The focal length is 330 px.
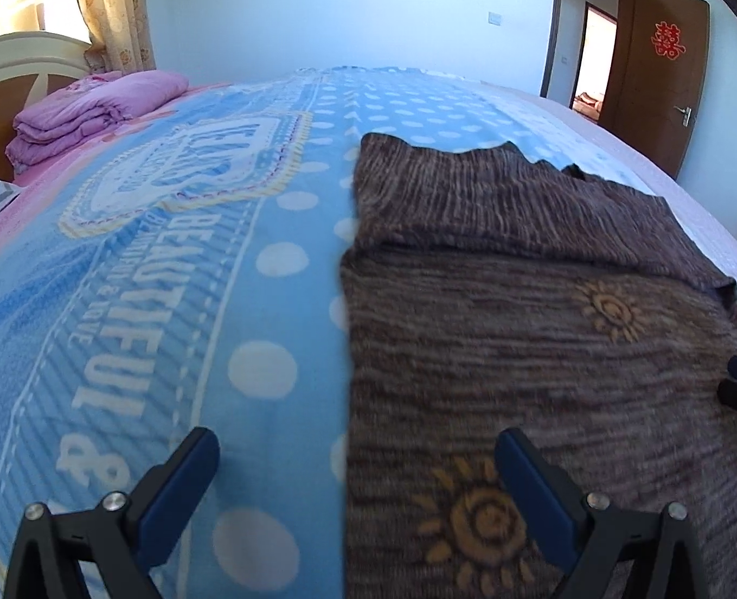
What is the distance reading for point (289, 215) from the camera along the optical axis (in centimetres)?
22.0

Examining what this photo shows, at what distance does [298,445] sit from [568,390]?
121mm

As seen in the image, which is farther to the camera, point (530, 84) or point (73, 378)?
point (530, 84)

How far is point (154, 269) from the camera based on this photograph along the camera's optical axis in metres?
0.176

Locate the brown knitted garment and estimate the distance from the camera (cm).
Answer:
[526, 318], 16.0 cm

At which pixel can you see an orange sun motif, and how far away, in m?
(478, 524), 0.090 m

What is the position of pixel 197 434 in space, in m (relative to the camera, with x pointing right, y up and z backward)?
(-0.056, -0.043, -0.091)

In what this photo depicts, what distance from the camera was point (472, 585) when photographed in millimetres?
74

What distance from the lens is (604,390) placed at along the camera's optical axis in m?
0.128

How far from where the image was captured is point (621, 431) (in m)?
0.112

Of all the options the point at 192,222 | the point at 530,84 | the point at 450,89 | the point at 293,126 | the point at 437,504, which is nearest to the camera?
the point at 437,504

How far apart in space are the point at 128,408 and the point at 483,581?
156mm

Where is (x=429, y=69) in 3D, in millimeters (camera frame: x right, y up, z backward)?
(409, 1505, -1760)

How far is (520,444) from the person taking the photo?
0.292ft

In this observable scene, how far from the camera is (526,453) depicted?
8.4cm

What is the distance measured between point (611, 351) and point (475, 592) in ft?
0.459

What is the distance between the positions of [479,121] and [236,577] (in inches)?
23.19

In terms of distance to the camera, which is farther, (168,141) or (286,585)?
(168,141)

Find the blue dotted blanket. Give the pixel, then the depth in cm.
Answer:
(266, 291), 16.5 cm

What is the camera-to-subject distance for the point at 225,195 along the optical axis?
244 millimetres
